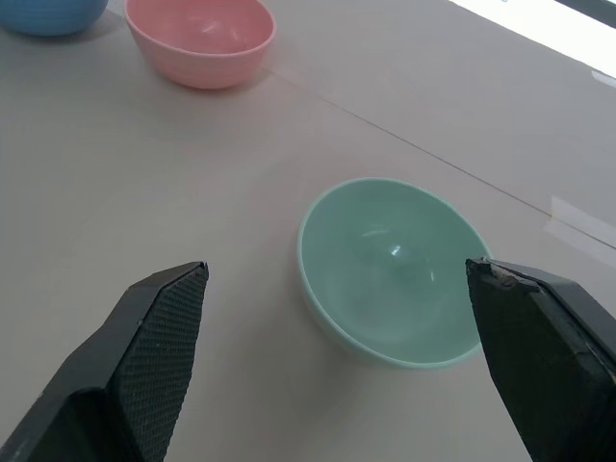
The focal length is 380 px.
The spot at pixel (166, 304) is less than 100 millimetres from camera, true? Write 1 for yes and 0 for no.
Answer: 1
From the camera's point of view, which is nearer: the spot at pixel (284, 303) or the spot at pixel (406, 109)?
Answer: The spot at pixel (284, 303).
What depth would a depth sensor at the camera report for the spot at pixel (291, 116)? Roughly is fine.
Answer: Around 372 millimetres.
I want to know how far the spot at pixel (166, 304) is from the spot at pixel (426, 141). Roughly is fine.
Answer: Around 378 millimetres.
